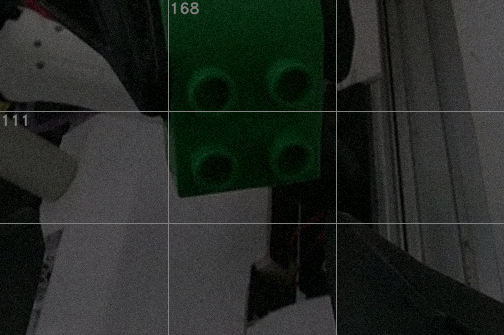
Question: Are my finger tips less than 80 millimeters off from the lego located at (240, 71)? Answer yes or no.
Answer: Yes.

